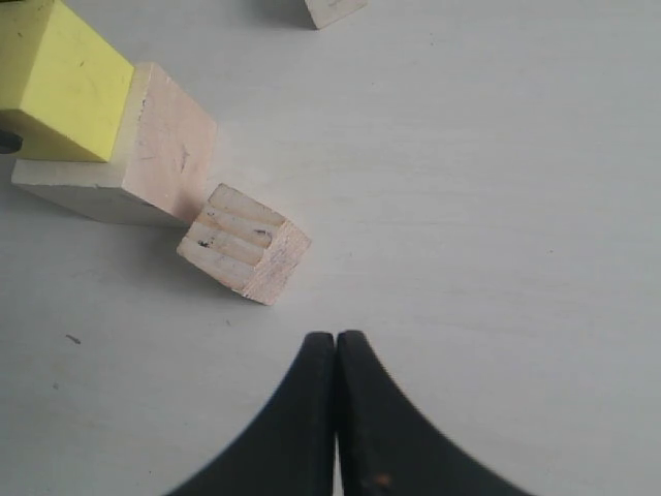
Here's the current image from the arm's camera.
Prompt: Compared with the jaws, is the big pale block at (156,145) on the left or the right?
Response: Left!

Prompt: Tell me whether the jaws would still fall short of the big pale block at (156,145) once pushed 40 centimeters along their axis.
Response: No.

